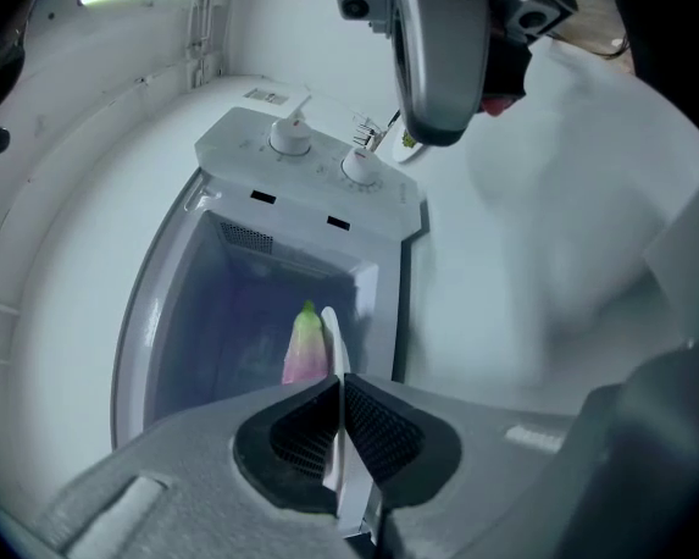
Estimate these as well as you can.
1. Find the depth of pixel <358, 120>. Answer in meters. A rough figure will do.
It's 2.41 m away.
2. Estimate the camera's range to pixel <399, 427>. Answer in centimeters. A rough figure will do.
6 cm.
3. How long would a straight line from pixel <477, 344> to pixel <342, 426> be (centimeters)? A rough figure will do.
Estimated: 11 cm.
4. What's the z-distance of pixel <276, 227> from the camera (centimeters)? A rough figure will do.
16 cm from the camera.
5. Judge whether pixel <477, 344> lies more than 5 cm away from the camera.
yes
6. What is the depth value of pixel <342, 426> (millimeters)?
Maybe 95 mm.
